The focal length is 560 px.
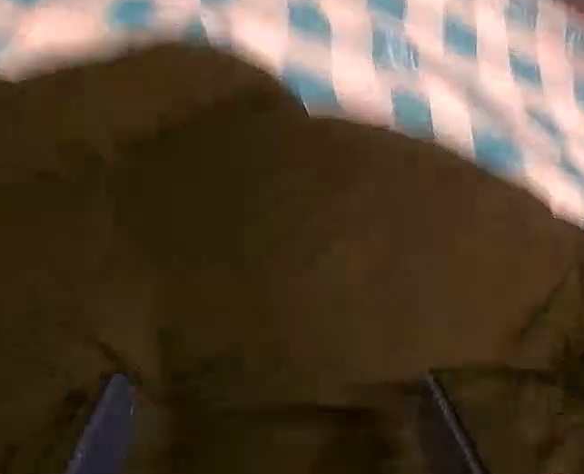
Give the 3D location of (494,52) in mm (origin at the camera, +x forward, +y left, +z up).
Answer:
(701, -279, 251)

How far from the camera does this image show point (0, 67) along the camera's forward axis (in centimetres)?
34.6

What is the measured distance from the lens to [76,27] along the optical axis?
0.400m

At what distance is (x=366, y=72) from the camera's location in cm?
55.9

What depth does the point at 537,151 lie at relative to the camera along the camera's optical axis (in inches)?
23.04

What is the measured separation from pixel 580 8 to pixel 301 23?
0.803 meters

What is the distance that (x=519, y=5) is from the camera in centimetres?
75.9

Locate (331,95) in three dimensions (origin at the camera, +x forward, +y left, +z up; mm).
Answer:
(509, -38, 131)

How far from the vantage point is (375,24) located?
0.618m

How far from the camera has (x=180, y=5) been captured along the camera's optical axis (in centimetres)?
48.1

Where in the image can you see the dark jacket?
(238, 227)

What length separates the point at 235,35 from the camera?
49.5cm
